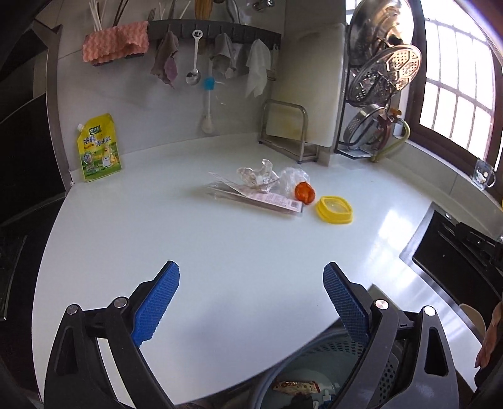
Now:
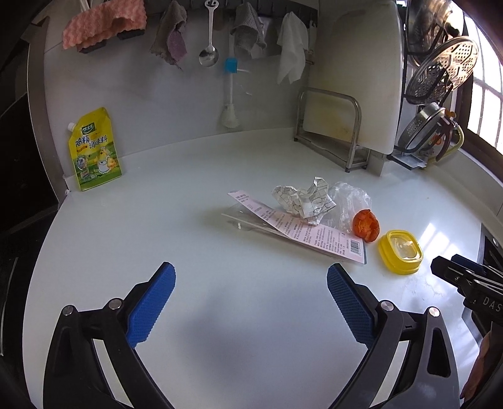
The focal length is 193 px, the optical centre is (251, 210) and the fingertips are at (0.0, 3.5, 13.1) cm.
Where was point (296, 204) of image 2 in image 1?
[252, 177]
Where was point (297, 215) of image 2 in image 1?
[254, 186]
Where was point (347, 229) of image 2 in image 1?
[291, 196]
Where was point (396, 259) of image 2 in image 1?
[329, 213]
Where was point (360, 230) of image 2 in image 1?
[299, 194]
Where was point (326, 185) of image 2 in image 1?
[271, 164]
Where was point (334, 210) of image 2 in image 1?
[281, 184]
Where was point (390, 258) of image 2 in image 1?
[324, 213]
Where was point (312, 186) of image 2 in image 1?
[261, 165]
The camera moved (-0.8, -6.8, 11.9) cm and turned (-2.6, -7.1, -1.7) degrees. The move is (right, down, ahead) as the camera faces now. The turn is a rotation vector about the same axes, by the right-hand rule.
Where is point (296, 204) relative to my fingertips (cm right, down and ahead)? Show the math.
In image 1: (252, 177)
Lens distortion: small
Without the rotation = (252, 177) rotated by (2.6, 7.1, 1.7) degrees = (277, 168)
Disparity in y = 168 - 204 = -36 px
Pixels from centre = 168 - 210 = -42 px
Depth = (focal length * move down - pixels from centre * move ahead) / disparity = (193 * (-6.8) - (-42) * 11.9) / (-36) = (-1312.4 - (-499.8)) / (-36) = -812.6 / (-36) = 22.6 cm
Right of the camera = (x - centre x) * depth / focal length = (296 - 251) * 22.6 / 193 = 5.3 cm
Down from the camera = (y - centre y) * depth / focal length = (204 - 210) * 22.6 / 193 = -0.7 cm
From the fingertips = (right, down, depth) - fingertips = (5.3, -0.7, 22.6) - (0.0, 3.5, 13.1) = (5.3, -4.2, 9.5) cm
Would the fingertips close on that exact spot? no
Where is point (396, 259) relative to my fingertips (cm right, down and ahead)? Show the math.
In image 1: (329, 213)
Lens distortion: too large to triangulate
Depth by eye ~ 18.7 cm
Right of the camera ~ 18.3 cm
Down from the camera ~ 6.1 cm
From the fingertips = (right, down, depth) - fingertips = (18.3, 6.1, 18.7) - (0.0, 3.5, 13.1) = (18.3, 2.6, 5.6) cm
Would the fingertips close on that exact spot? no
